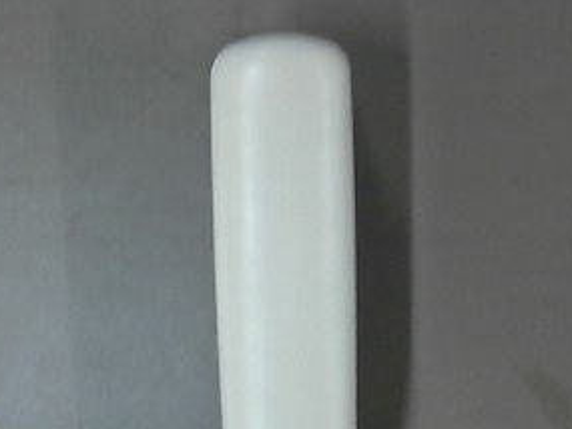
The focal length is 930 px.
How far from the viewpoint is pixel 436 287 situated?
31.1 centimetres

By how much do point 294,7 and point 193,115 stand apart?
48 mm

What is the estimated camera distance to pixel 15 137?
0.314 meters

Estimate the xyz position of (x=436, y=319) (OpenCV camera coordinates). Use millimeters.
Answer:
(51, 36, 312)

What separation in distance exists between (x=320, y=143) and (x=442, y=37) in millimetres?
77

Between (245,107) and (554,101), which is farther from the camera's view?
(554,101)

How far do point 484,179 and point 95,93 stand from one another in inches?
5.18

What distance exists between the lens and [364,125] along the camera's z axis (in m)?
0.309

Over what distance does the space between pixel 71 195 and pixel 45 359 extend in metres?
0.057

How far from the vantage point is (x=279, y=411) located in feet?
0.861

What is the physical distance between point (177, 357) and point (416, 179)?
0.100 meters

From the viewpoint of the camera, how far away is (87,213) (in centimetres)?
31.5

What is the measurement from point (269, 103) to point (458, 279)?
3.91 inches

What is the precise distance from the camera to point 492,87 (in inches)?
12.05

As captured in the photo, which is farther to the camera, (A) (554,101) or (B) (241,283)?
(A) (554,101)

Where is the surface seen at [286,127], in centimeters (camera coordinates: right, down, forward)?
(0.0, -2.4, 25.3)

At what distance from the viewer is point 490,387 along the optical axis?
312 mm

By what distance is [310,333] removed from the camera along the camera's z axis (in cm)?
25.9

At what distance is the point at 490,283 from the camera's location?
12.21 inches

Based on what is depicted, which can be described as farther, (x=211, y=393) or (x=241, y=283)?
(x=211, y=393)

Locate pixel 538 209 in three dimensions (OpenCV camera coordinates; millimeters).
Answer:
(84, -2, 308)
